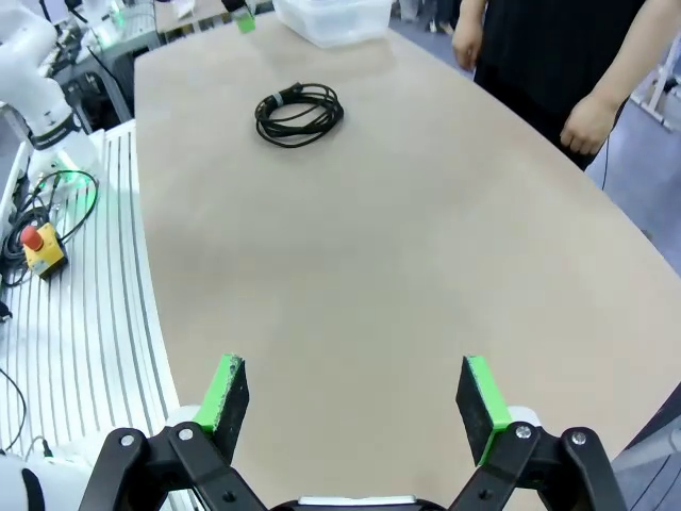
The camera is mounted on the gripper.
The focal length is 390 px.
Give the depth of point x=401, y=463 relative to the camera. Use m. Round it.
Roughly 0.29 m

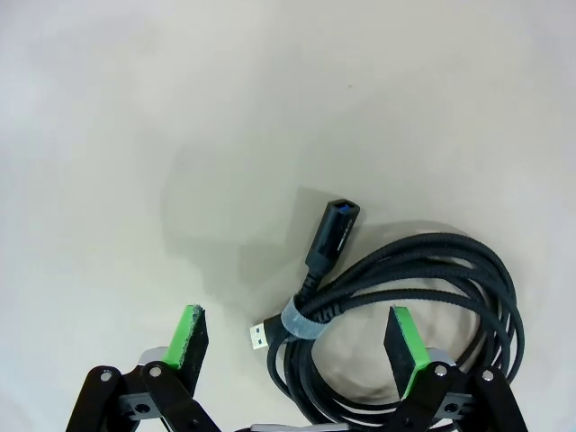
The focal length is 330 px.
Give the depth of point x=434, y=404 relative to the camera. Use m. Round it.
Roughly 0.07 m

